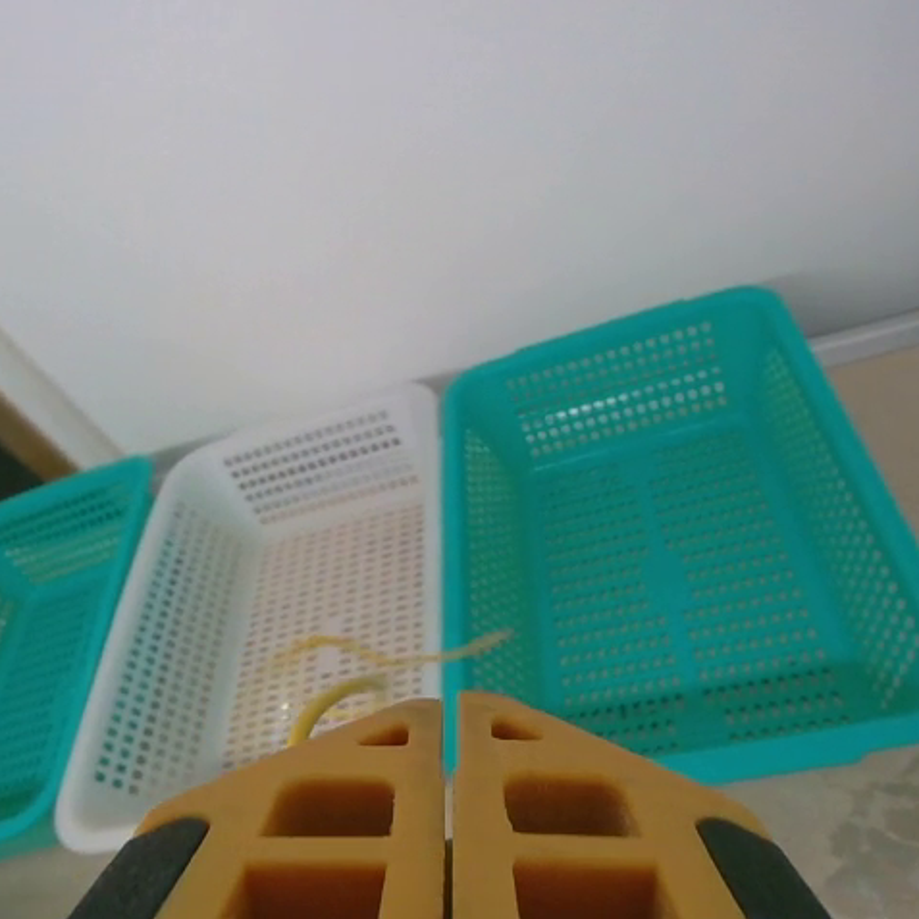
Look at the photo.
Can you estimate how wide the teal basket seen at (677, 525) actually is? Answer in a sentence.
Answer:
That'd be about 10.2 inches.
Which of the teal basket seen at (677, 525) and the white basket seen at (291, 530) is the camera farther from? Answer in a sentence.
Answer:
The white basket is farther.
